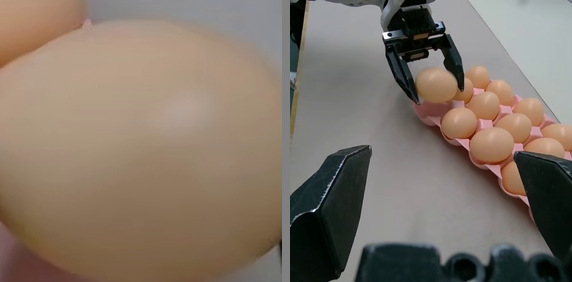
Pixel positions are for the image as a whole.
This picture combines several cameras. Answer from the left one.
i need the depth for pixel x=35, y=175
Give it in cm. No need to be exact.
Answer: About 8 centimeters.
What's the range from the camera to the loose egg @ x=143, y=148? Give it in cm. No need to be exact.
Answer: About 8 centimeters.
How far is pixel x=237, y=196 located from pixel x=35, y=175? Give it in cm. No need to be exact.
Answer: About 3 centimeters.
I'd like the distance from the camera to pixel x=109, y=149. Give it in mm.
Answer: About 78 millimeters.
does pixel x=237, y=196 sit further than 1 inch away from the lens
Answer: Yes.
